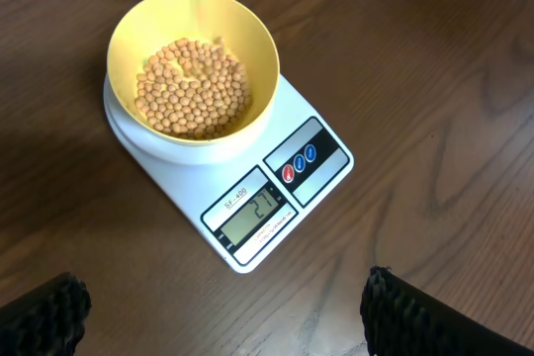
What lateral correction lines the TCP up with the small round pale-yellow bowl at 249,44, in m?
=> About 0.018 m to the right, I think.
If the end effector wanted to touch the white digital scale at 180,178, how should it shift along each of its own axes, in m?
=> It's 0.037 m to the left, 0.043 m down and 0.164 m forward in the gripper's frame.
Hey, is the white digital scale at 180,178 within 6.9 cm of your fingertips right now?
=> nope
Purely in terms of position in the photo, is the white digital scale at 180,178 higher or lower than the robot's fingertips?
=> The white digital scale at 180,178 is higher in the photo.
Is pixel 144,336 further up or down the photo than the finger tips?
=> Pixel 144,336 is further down in the photo.
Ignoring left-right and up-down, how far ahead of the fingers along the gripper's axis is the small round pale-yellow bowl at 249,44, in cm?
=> Still 20.1 cm.
